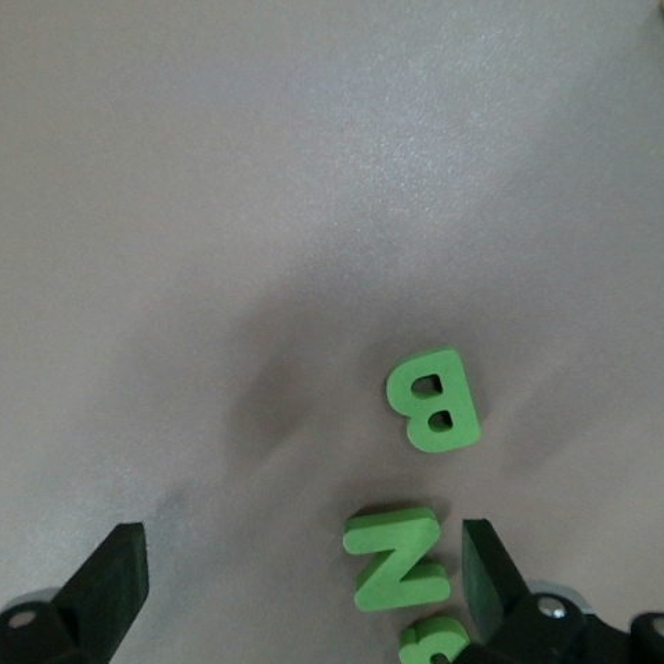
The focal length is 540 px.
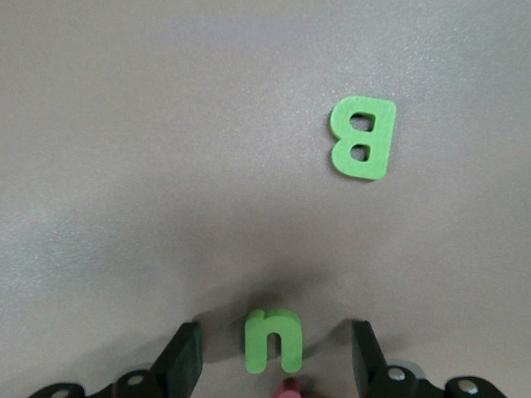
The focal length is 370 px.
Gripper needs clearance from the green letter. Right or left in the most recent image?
left
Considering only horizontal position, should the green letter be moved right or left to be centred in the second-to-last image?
left
